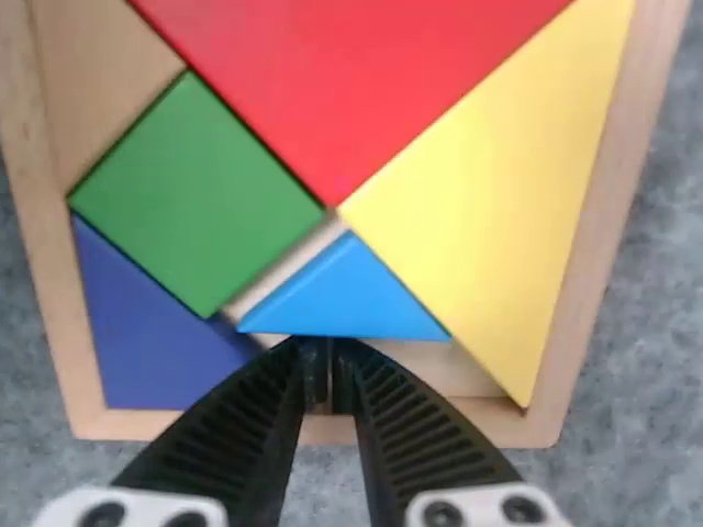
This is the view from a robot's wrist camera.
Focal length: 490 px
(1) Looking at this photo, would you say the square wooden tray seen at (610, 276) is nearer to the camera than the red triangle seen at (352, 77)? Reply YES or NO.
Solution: NO
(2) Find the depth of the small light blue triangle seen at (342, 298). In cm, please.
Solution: Roughly 10.9 centimetres.
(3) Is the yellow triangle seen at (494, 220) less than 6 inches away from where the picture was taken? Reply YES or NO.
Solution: YES
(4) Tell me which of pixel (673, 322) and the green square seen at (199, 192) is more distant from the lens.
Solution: Pixel (673, 322) is more distant.
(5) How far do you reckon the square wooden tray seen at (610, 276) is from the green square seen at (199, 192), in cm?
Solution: About 9.4 centimetres apart.
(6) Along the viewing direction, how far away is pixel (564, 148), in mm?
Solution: Roughly 97 millimetres from the viewpoint.
